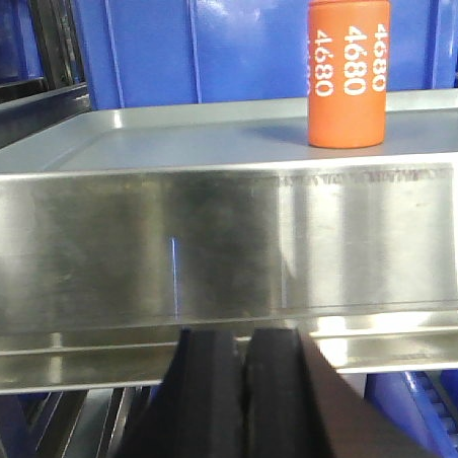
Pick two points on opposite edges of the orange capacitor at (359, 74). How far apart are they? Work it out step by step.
Actual span: about 4.4 cm
Opposite edges: (309, 74), (387, 74)
Span in pixels = 387 - 309 = 78 px
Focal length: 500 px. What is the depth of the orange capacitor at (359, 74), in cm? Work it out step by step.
Depth = focal length * actual span / span in pixels = 500 * 4.4 / 78 = 28.2 cm
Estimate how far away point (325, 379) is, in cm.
9.1
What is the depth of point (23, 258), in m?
0.207
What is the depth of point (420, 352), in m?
0.238
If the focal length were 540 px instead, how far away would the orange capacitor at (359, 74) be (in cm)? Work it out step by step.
Depth = focal length * actual span / span in pixels = 540 * 4.4 / 78 = 30.5 cm
